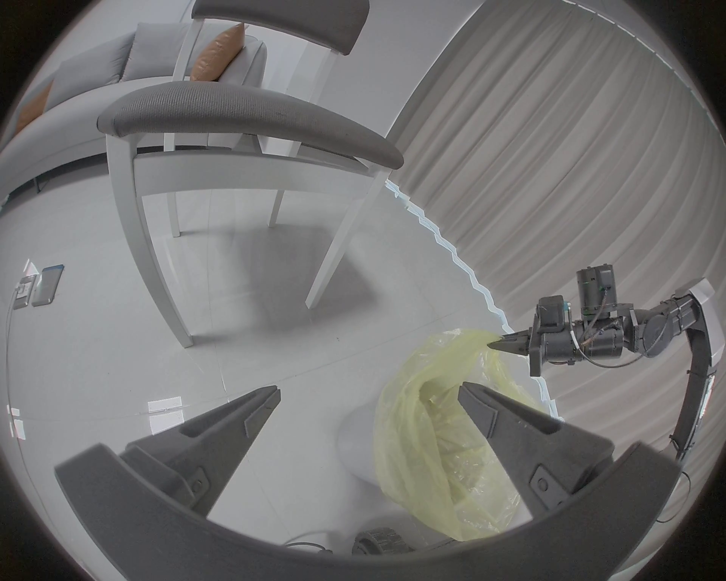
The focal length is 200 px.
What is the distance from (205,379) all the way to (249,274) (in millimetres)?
308

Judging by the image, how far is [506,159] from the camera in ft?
3.27

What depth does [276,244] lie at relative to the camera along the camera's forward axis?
25.08 inches

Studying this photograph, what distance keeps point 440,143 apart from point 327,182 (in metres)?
1.66

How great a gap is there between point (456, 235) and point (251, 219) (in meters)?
1.37

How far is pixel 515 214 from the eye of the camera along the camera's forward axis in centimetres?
103.9

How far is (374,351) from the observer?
1.873 feet

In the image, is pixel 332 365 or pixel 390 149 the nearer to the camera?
pixel 390 149

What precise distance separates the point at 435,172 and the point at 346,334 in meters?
1.51

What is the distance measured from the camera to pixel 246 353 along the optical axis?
15.61 inches

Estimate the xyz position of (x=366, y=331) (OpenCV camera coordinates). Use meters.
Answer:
(0.007, 0.125, 0.600)

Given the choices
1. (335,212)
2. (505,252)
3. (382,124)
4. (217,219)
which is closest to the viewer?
(217,219)

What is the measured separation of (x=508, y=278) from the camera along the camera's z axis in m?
1.17

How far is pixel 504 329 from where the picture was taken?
113.9 cm

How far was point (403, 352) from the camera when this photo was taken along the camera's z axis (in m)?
0.62

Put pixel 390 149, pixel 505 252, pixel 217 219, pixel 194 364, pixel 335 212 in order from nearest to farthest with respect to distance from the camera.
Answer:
pixel 390 149, pixel 194 364, pixel 217 219, pixel 335 212, pixel 505 252

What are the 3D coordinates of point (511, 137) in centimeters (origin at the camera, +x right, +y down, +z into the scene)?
(103.0, -107.2, 93.8)

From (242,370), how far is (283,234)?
0.49m

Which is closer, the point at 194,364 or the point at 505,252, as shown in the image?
the point at 194,364

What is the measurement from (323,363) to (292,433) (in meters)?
0.18

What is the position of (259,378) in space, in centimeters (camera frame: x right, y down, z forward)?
(-23.0, 19.3, 38.1)

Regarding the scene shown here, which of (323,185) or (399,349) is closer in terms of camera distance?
(323,185)

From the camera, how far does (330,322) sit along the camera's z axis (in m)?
0.56
